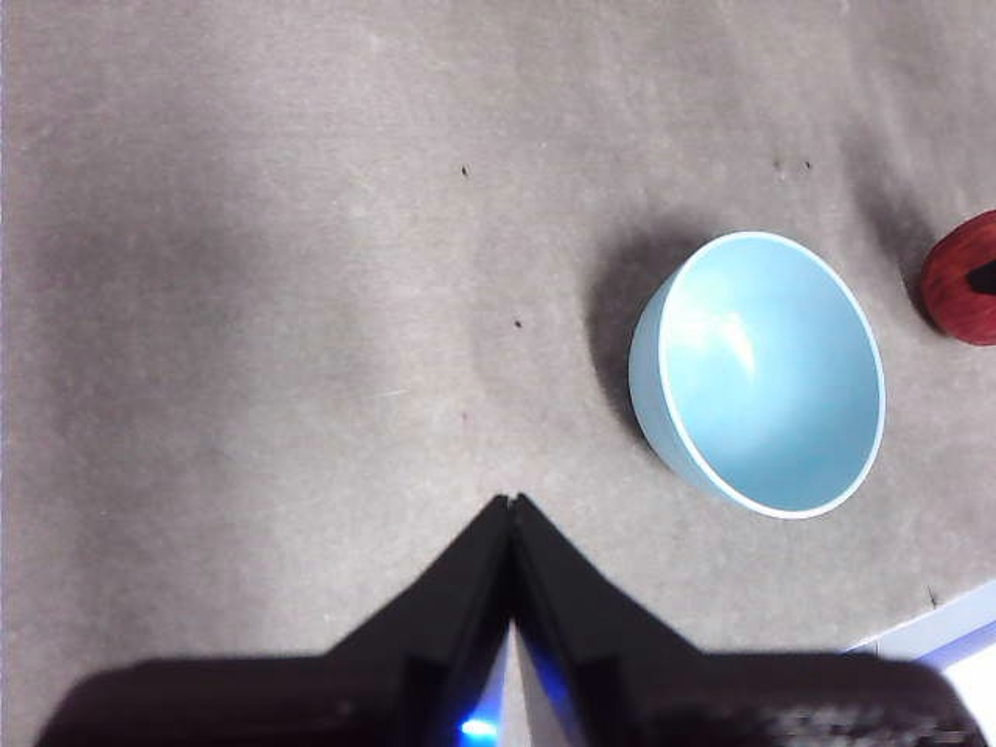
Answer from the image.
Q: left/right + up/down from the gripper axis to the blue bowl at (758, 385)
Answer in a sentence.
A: Move 0.122m to the right and 0.055m down.
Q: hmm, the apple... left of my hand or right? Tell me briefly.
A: My answer: right.
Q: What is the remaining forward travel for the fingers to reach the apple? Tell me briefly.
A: Approximately 0.276m.
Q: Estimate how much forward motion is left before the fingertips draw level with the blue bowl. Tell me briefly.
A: Still 0.210m.
